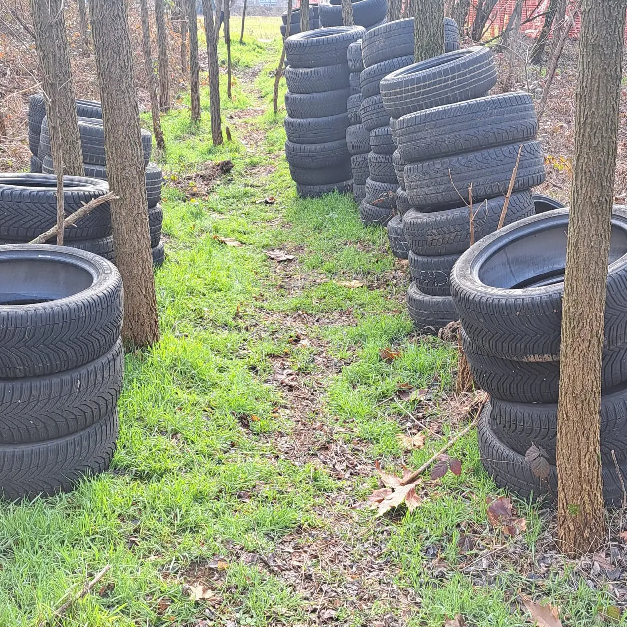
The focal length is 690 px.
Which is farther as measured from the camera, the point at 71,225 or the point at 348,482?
the point at 71,225

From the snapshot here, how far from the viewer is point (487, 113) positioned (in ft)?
16.7

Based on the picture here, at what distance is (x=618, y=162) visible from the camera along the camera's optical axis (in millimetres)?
9097

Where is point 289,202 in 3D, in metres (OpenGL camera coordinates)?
(-0.34, 1.56, -9.58)

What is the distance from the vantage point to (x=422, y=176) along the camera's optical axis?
5320mm

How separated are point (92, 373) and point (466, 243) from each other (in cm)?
298

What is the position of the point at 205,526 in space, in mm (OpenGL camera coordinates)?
(-544, -1069, -3509)

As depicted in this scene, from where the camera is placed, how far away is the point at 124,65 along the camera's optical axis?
4.78 meters

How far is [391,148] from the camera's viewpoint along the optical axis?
24.7ft

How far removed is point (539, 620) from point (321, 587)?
0.94 meters

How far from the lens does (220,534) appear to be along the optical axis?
11.3ft

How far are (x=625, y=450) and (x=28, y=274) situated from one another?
3.46 metres

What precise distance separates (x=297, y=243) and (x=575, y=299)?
17.1 feet

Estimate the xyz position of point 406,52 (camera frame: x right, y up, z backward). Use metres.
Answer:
(0.99, 2.78, -7.28)

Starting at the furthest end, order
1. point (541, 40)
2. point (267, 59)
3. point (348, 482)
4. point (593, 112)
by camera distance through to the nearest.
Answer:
point (267, 59) > point (541, 40) > point (348, 482) > point (593, 112)

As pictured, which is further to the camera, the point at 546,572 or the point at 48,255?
the point at 48,255

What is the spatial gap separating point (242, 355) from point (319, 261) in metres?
2.29

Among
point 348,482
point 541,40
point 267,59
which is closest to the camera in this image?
point 348,482

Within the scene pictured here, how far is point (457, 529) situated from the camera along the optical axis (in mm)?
3473

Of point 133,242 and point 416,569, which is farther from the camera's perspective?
point 133,242

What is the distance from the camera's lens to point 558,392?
3.33 meters

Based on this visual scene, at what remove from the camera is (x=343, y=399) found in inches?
187

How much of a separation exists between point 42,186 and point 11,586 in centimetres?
365
